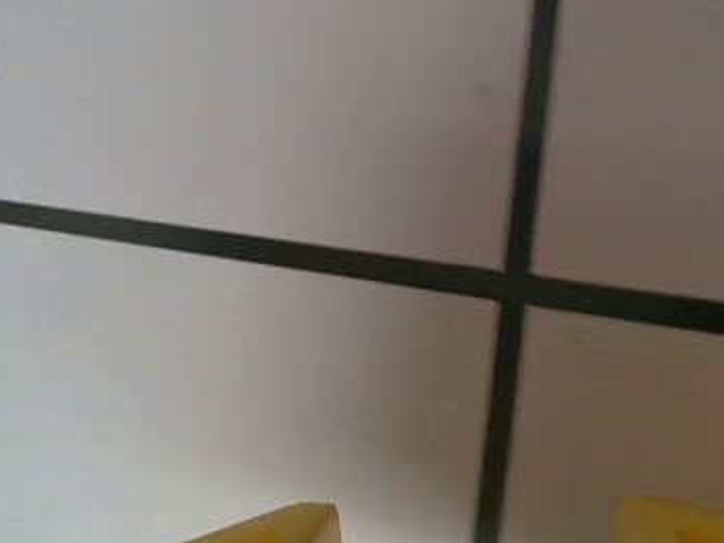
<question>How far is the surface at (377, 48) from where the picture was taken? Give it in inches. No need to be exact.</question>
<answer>4 in</answer>
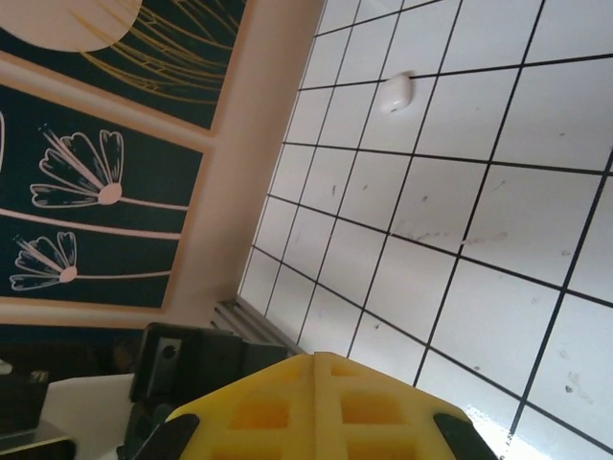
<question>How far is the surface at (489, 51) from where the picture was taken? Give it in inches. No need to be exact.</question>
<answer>16 in</answer>
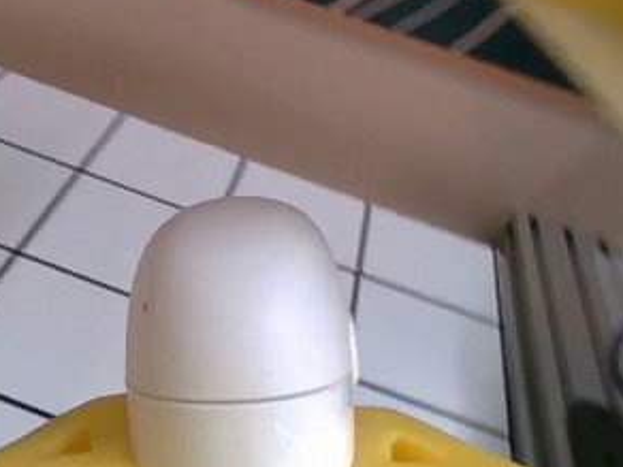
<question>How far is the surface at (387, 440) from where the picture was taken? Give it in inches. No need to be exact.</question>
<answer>3 in</answer>
